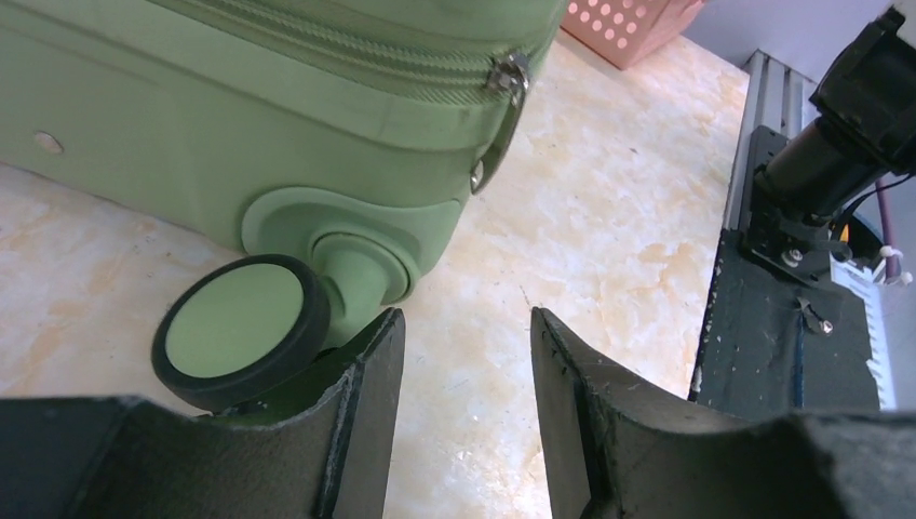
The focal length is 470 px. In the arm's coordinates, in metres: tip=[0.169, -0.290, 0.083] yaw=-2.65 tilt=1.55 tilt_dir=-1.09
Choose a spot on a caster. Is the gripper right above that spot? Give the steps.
Caster: pixel (243, 327)
Spot straight below the gripper: (421, 405)
Error right in the image: about -0.069 m
Error up in the image: about -0.003 m
Image right, in the arm's axes = (cos(yaw), sin(yaw)) = (cos(-2.65), sin(-2.65)) = (-0.882, -0.472)
Image up, in the arm's axes = (-sin(yaw), cos(yaw)) = (0.472, -0.882)
Move = error right * image right + error up * image up = -0.069 * (-0.882, -0.472) + (-0.003) * (0.472, -0.882) = (0.059, 0.035) m
Goal = tip + move = (0.169, -0.290) + (0.059, 0.035) = (0.228, -0.255) m
Distance to move = sqrt(0.059^2 + 0.035^2) = 0.069 m
Lined up (within 0.02 m)? 0.069 >= 0.02, so no
